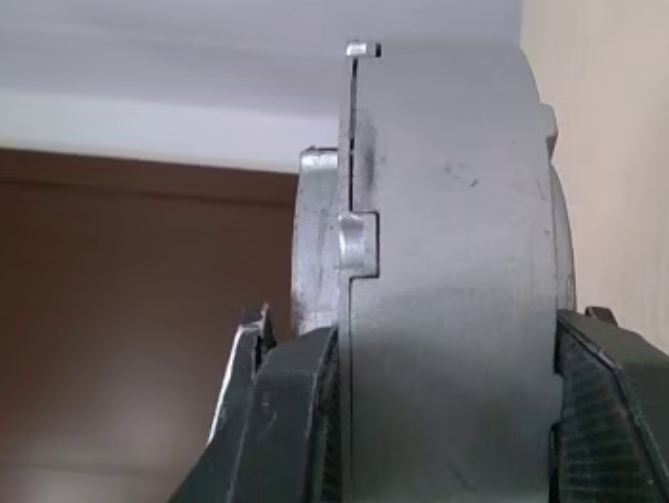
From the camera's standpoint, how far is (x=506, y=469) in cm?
9.0

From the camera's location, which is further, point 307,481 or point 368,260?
point 368,260

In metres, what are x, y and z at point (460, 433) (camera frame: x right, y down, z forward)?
(0.015, 0.022, 0.089)

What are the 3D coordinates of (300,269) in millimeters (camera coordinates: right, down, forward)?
(-5, 3, 107)

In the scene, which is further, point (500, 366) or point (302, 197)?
point (302, 197)

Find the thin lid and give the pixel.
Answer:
(328, 229)

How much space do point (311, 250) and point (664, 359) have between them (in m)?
0.049

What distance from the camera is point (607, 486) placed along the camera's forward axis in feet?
0.239

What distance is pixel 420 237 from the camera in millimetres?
90

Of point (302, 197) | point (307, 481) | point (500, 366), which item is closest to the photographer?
point (307, 481)

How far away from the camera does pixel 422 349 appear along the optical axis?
0.088 meters

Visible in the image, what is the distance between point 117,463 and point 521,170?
127.6cm

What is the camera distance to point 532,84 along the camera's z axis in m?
0.106

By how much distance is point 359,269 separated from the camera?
0.291ft

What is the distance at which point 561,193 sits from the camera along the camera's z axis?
97 mm

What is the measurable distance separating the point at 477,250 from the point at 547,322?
12 mm

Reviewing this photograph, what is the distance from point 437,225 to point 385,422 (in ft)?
0.080

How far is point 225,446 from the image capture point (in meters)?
0.070
